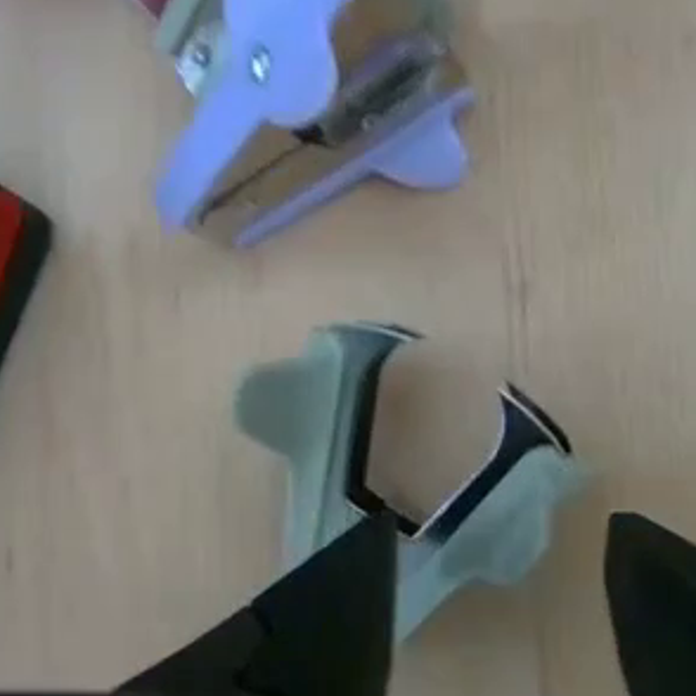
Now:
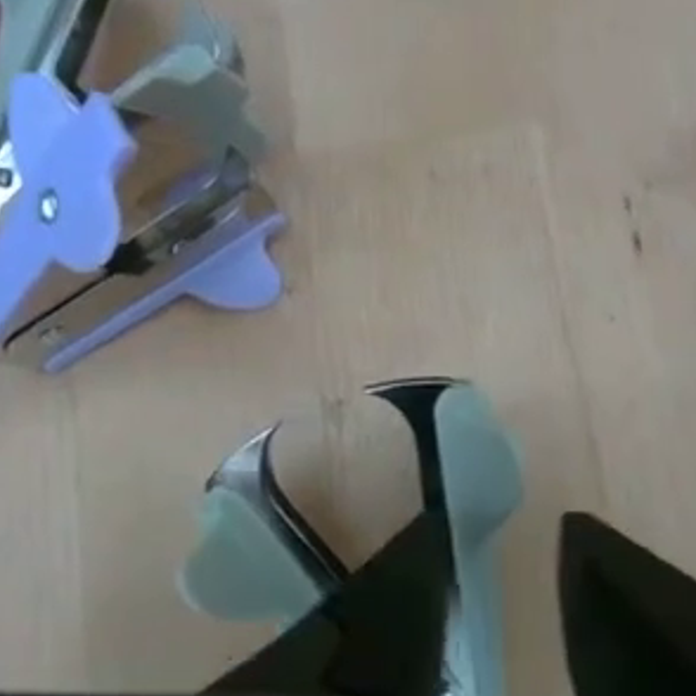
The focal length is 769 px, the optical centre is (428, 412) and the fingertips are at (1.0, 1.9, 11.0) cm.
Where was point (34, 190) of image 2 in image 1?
[245, 49]
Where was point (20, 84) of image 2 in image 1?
out of view
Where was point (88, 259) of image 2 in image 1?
[300, 113]
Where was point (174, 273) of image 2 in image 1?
[361, 149]
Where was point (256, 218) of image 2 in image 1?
[446, 92]
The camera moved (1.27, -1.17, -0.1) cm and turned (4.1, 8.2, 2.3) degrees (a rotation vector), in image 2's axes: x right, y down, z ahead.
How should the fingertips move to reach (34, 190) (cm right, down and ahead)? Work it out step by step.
Match in image 1: (245, 49)
Lens distortion: small
Corrected for the turn = (245, 49) rotated by (-4.1, -8.2, -2.3) degrees = (118, 109)
Shift in x = 118 - 34 = 84 px
Pixels from centre = 118 - 428 = -310 px
Depth = (focal length × move right - pixels from centre × move ahead) / shift = (769 × 1.27 - (-310) × (-0.1)) / 84 = (976.63 - 31) / 84 = 945.63 / 84 = 11.3 cm
Right of the camera = (x - centre x) × depth / focal length = (34 - 428) × 11.3 / 769 = -5.8 cm
Down from the camera = (y - centre y) × depth / focal length = (190 - 412) × 11.3 / 769 = -3.3 cm
From the fingertips = (right, down, depth) - fingertips = (-5.8, -3.3, 11.3) - (1.0, 1.9, 11.0) = (-6.8, -5.2, 0.3) cm
Between the fingers? no
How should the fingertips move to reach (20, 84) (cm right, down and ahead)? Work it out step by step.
Match in image 1: out of view, so can't triangulate
Depth by eye ≈ 11.4 cm
Right of the camera = (x - centre x) × depth / focal length = (20 - 428) × 11.4 / 769 = -6.0 cm
Down from the camera = (y - centre y) × depth / focal length = (84 - 412) × 11.4 / 769 = -4.9 cm
From the fingertips = (right, down, depth) - fingertips = (-6.0, -4.9, 11.4) - (1.0, 1.9, 11.0) = (-7.0, -6.8, 0.4) cm
Between the fingers? no
